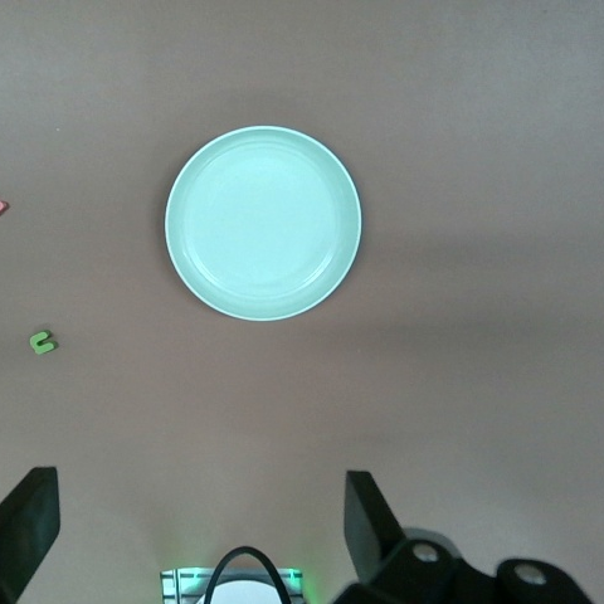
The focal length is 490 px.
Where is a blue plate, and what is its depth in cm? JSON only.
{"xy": [264, 210], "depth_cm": 51.0}
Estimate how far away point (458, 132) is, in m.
0.486
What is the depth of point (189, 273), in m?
0.517
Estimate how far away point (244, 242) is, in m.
0.520
